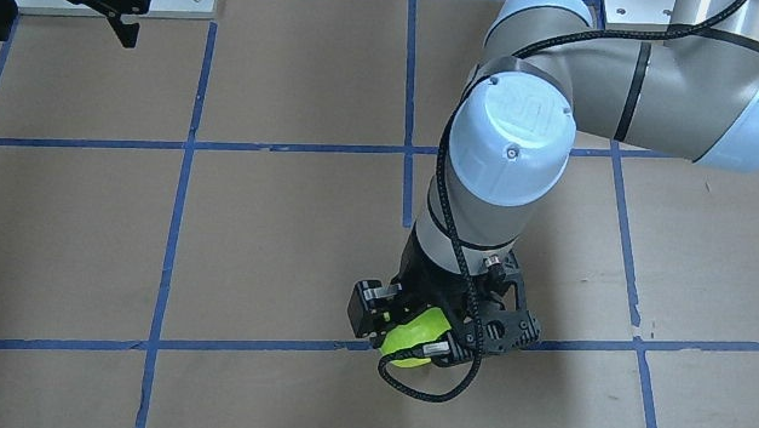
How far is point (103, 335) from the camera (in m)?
0.84
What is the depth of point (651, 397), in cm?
83.7
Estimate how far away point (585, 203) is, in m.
0.95
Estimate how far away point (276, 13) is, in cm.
106.0
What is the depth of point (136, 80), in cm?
99.7
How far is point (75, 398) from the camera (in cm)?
80.8
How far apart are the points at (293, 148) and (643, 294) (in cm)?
42.3
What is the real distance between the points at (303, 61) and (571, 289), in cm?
43.2
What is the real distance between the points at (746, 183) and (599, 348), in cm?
27.5
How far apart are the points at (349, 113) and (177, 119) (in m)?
0.20
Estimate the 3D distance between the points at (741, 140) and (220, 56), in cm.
67.7
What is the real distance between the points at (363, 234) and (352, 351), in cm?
13.5
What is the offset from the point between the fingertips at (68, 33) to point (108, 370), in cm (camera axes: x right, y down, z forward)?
-6.5, 28.2, 21.7
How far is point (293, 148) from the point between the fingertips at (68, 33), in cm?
36.6
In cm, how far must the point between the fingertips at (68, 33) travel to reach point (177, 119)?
37.4
